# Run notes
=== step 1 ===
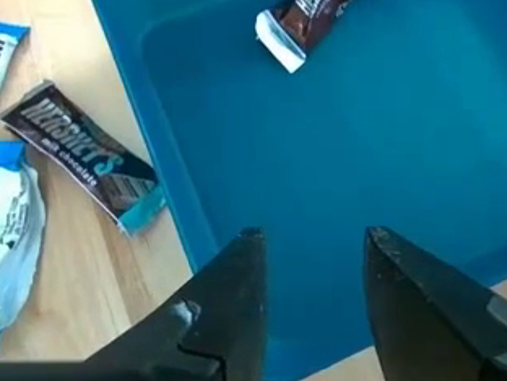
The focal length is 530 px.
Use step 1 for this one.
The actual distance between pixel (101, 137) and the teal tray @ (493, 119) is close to 18.4 centimetres.
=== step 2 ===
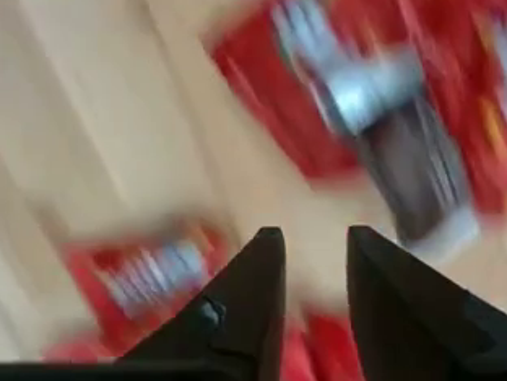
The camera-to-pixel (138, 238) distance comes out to 22.0 centimetres.
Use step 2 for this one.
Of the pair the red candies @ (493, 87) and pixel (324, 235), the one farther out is pixel (324, 235).
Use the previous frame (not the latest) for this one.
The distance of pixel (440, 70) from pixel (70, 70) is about 18.2 centimetres.
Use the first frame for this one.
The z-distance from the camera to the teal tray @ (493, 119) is 24.9 centimetres.
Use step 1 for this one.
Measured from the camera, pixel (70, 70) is 25.8 centimetres away.
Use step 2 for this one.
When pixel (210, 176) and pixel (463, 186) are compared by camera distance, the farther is pixel (210, 176).
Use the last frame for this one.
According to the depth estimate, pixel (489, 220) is 17.6 centimetres from the camera.
